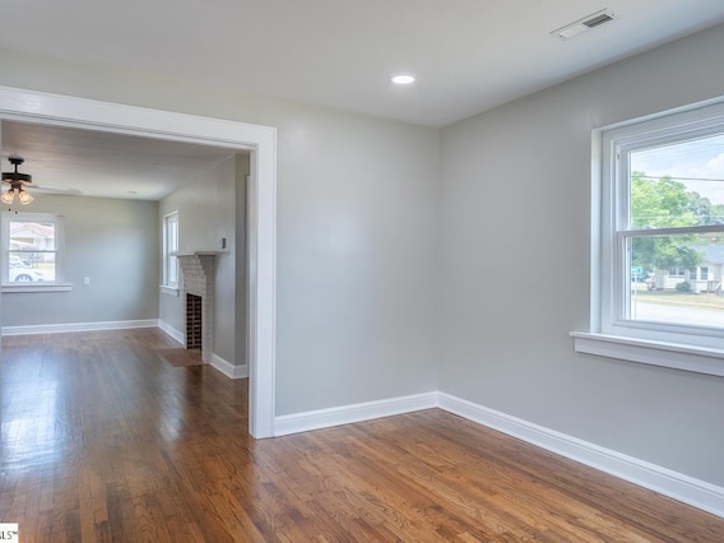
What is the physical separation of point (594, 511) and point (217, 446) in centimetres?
238

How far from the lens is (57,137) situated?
4557mm

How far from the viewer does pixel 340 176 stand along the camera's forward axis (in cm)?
397

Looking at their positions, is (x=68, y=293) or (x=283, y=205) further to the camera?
(x=68, y=293)

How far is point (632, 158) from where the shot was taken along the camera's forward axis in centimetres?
306

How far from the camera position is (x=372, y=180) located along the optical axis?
4120 mm

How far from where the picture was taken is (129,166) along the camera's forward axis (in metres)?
6.05

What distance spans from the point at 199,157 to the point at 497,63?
3.61m

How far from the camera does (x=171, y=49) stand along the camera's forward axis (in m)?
2.83

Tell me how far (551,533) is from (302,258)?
2.41 m

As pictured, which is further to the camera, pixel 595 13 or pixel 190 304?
pixel 190 304

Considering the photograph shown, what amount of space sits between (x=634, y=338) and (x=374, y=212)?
212 centimetres

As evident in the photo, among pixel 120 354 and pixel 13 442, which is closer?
pixel 13 442

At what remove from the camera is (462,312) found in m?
4.21

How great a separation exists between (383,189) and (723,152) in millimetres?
2329

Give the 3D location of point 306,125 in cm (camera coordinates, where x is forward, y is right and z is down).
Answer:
(381, -42, -112)

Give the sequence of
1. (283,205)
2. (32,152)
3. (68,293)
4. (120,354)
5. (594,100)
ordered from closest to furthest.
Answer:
(594,100) < (283,205) < (32,152) < (120,354) < (68,293)

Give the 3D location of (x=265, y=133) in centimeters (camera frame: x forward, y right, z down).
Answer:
(362, -70, -101)

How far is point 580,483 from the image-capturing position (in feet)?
9.41

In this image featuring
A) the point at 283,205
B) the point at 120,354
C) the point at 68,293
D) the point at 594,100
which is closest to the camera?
the point at 594,100

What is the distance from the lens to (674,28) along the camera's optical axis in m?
2.54

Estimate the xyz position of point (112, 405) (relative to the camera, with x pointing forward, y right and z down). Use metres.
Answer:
(4.40, -2.20, 1.18)

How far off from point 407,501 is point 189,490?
4.00 ft
